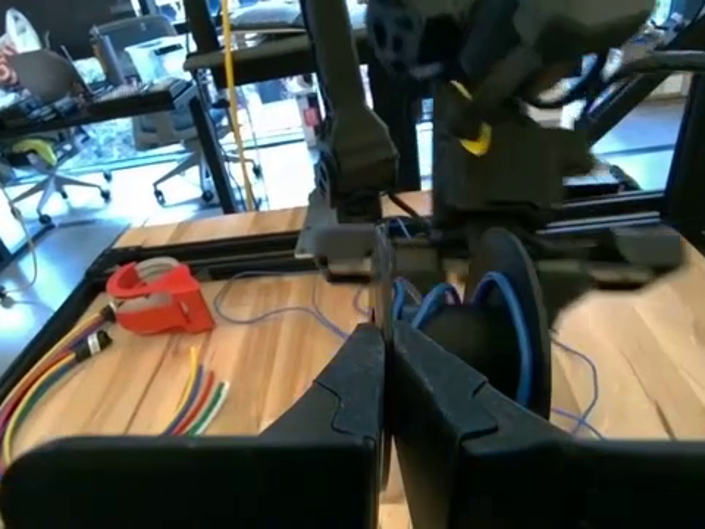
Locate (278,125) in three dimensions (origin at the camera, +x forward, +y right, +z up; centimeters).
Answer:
(368.1, -58.2, 107.8)

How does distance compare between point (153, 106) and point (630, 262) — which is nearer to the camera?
point (630, 262)

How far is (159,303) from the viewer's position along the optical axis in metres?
0.52

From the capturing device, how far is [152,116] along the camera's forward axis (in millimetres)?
3148

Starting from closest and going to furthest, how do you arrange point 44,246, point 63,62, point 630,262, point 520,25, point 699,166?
1. point 520,25
2. point 630,262
3. point 699,166
4. point 63,62
5. point 44,246

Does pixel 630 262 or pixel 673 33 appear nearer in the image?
pixel 630 262

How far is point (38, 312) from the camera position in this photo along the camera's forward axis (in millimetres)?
2316

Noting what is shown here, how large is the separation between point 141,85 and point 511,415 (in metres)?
2.24

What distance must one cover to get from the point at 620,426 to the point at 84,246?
314.4cm

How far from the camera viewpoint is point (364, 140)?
1.706 ft

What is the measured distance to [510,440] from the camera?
2.27 inches

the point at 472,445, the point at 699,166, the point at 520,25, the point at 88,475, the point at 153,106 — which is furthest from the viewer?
the point at 153,106

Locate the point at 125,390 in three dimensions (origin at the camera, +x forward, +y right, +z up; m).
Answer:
(0.480, -0.236, -0.130)

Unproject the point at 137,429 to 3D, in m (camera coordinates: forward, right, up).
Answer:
(0.434, -0.203, -0.155)

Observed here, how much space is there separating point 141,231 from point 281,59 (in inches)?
17.01

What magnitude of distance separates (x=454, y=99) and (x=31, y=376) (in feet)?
1.69

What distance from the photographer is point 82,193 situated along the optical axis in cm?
362.1

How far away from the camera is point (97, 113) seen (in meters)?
1.89

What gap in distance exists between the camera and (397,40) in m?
0.28

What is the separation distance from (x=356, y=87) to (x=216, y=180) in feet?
6.80

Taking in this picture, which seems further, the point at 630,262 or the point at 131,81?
the point at 131,81

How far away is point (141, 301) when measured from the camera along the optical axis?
523 millimetres

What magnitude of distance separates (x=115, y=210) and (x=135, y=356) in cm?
315.3
